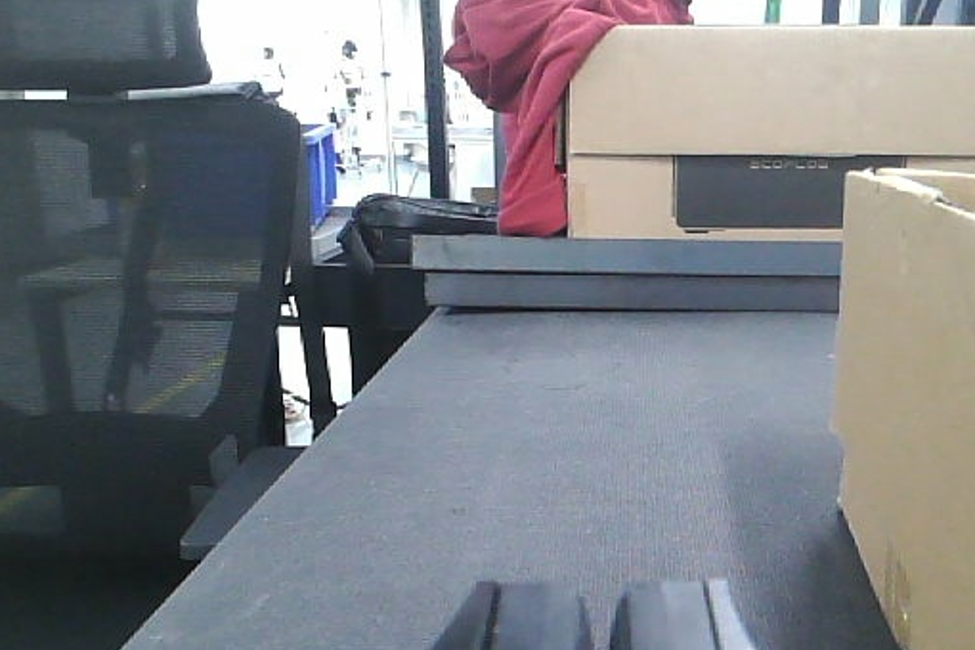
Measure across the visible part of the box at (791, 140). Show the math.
Actual size ~ 20.2 cm
Opposite edges: (791, 27), (791, 238)
Size in the image = 238 - 27 = 211 px
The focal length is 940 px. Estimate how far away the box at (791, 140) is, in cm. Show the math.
Depth = focal length * actual size / size in the image = 940 * 20.2 / 211 = 90.0 cm
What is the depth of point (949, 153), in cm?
93.3
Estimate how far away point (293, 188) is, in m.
1.063
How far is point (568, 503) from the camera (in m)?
0.548
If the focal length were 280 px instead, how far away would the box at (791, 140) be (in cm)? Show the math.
Depth = focal length * actual size / size in the image = 280 * 20.2 / 211 = 26.8 cm
